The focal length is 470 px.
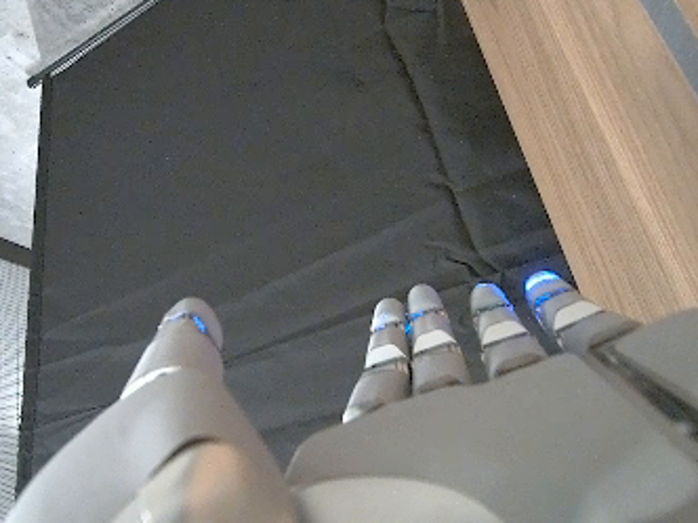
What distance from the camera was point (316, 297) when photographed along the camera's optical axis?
642 mm

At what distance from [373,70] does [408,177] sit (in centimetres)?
17.8

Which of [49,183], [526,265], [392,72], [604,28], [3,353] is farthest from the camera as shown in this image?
[3,353]

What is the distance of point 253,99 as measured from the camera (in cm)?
78.4

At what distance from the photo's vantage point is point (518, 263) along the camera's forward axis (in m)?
0.554

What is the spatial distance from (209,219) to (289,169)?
15.6cm

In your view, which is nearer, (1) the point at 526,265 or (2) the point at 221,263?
(1) the point at 526,265

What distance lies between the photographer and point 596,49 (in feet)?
0.971

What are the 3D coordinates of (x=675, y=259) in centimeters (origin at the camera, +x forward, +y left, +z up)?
(27.7, -18.2, 0.1)

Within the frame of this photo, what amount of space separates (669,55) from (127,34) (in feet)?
3.415

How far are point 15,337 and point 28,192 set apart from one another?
1.648 feet

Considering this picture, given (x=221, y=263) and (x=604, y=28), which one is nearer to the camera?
(x=604, y=28)

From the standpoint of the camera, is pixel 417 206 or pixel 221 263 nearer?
pixel 417 206

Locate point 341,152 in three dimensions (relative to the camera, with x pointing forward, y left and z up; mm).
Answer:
(687, 14, 147)

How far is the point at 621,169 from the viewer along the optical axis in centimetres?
30.7

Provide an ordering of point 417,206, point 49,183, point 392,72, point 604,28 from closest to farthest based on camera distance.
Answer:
point 604,28, point 417,206, point 392,72, point 49,183

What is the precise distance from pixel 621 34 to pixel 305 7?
25.24 inches

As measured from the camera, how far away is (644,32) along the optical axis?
0.246 meters

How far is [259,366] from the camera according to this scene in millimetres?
646

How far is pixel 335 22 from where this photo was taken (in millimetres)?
760

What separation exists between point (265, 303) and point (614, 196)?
465mm

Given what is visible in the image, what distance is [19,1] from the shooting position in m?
0.935

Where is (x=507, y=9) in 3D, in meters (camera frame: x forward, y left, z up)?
(0.429, -0.139, 0.206)
